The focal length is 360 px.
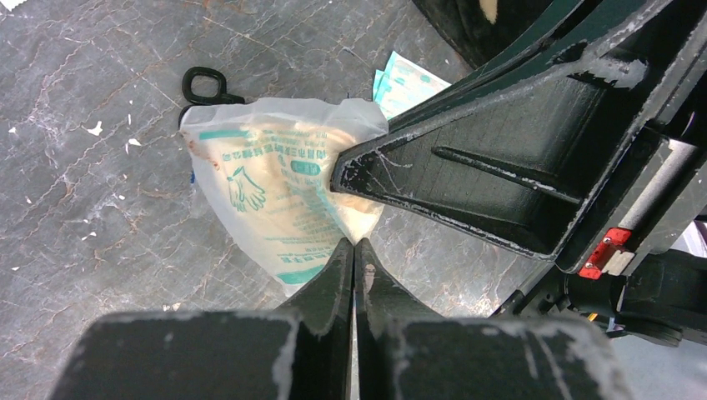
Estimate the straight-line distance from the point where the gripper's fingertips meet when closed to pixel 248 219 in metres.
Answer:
0.048

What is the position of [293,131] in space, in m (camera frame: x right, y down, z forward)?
(-0.024, -0.026, 0.133)

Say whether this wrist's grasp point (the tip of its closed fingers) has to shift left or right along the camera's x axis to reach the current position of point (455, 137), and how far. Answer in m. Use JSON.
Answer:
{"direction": "right", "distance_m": 0.033}

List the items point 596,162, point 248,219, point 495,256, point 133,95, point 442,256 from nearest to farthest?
point 596,162 < point 248,219 < point 133,95 < point 442,256 < point 495,256

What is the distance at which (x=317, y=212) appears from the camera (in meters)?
0.147

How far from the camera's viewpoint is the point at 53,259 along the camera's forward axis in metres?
0.246

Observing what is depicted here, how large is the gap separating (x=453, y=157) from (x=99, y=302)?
0.892 ft

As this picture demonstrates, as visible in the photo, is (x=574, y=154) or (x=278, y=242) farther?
(x=278, y=242)

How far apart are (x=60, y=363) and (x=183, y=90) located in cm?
21.3

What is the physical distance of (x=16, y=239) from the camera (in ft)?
0.783

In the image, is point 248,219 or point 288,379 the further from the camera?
point 248,219

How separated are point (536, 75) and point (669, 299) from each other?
1.139 ft

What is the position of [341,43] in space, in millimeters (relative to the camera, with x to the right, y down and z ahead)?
(-17, -150, 341)

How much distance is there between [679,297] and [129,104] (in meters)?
0.491

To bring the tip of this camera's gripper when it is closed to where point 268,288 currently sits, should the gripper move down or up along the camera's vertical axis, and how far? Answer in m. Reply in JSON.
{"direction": "down", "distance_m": 0.056}

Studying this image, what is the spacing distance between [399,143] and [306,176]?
0.129 feet

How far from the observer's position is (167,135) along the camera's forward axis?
0.912ft

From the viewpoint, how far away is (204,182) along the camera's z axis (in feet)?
0.510

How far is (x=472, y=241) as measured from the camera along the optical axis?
1.301 ft

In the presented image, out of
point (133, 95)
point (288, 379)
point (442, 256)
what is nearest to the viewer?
point (288, 379)

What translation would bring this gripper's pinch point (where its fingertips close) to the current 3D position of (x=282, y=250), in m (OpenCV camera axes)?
(-0.032, 0.003, 0.012)

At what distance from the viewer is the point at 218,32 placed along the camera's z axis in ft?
0.972

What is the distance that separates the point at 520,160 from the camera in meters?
0.119

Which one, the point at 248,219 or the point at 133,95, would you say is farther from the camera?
the point at 133,95

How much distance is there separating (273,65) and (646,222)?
290mm

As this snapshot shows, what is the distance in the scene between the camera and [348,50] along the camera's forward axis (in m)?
0.344

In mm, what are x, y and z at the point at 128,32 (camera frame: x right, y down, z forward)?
(-174, -128, 270)
